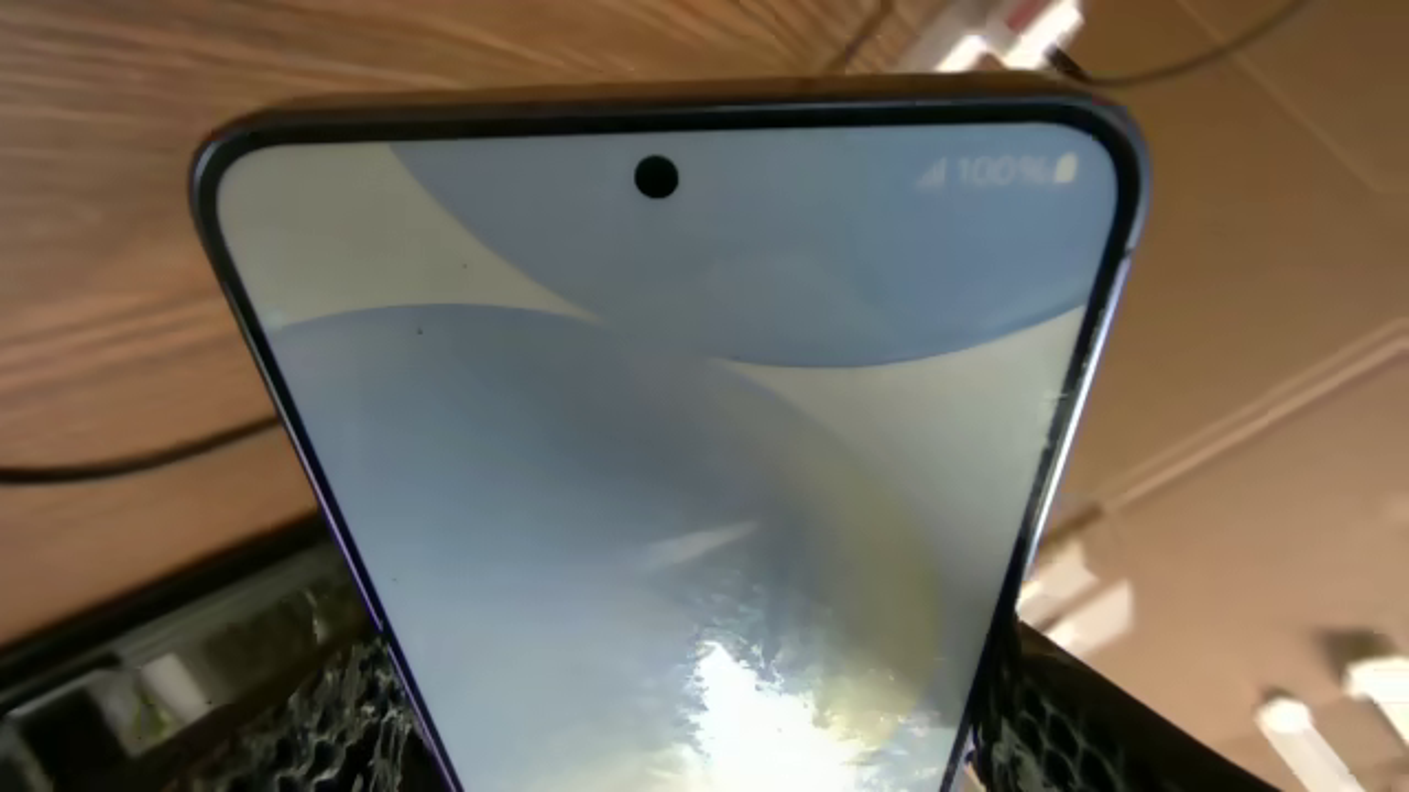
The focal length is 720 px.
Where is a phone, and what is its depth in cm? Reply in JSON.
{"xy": [676, 326], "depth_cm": 6.5}
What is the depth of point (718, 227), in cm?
6.0
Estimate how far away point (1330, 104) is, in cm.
66.5
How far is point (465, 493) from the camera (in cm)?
7.6
